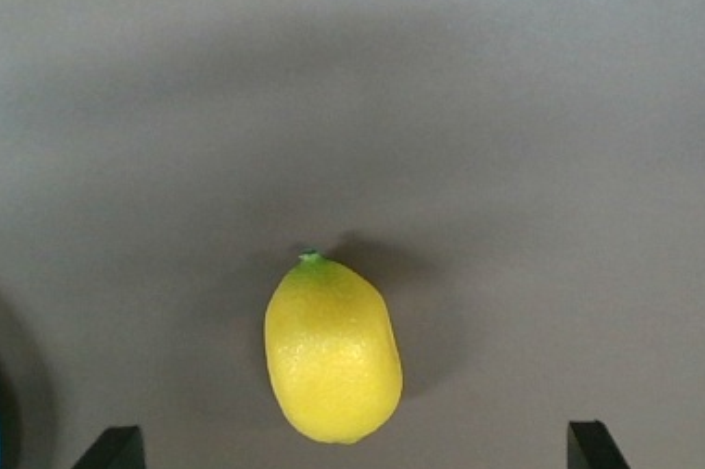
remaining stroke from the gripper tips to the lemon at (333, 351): 0.145 meters.
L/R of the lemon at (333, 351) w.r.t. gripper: Left.
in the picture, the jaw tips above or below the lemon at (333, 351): Below.
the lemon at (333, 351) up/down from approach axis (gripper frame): Down 0.035 meters.
